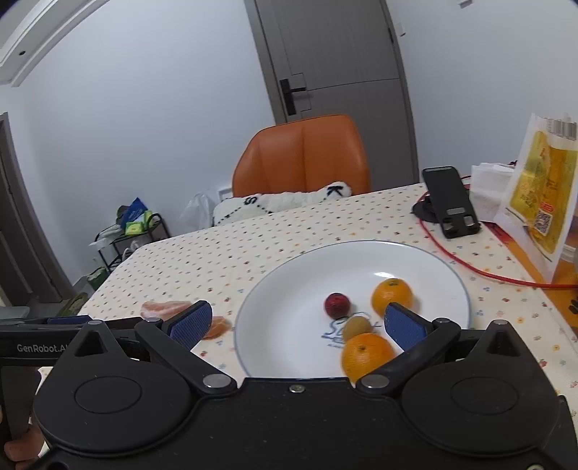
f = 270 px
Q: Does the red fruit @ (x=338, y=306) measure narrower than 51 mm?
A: yep
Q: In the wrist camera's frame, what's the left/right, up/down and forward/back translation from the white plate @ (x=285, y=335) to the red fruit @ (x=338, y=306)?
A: right by 49 mm / up by 29 mm / back by 0 mm
